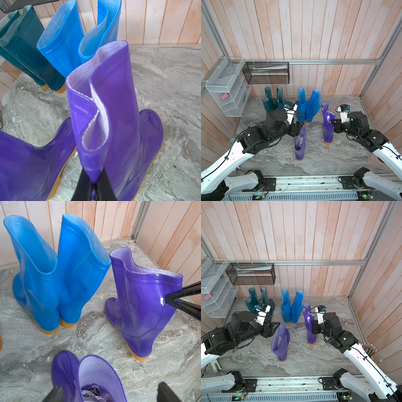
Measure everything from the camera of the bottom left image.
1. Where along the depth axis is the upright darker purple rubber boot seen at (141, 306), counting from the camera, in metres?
0.290 metres.
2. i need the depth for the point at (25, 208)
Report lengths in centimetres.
51.1 centimetres.
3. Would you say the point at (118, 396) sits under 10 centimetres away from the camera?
No.
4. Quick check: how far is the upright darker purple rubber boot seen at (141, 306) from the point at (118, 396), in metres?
0.155 metres.
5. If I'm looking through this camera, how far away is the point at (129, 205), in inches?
28.7 inches.
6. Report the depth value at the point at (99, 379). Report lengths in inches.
9.5 inches.
